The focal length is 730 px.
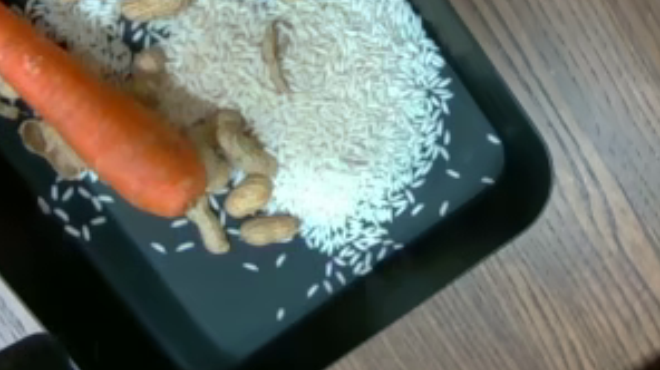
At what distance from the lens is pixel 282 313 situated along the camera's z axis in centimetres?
31.8

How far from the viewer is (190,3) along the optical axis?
0.943 feet

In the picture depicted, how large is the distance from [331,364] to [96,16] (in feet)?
0.537

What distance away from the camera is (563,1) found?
0.931ft

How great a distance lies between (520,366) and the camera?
320 millimetres

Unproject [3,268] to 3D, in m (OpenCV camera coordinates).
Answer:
(-0.117, 0.030, 0.283)

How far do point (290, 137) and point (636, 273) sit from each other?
0.527ft

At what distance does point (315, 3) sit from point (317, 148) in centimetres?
5.8

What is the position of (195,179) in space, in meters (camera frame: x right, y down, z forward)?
(-0.049, -0.003, 0.277)

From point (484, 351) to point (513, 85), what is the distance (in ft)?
0.384

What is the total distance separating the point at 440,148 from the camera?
29.6cm

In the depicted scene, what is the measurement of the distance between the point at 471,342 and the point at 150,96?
17.0 centimetres

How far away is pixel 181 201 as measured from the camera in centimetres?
27.6

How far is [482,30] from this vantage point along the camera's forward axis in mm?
288

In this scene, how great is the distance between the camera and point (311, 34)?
28.7 centimetres

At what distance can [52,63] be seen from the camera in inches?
10.92

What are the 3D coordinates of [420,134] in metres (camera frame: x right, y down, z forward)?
(0.038, -0.021, 0.295)
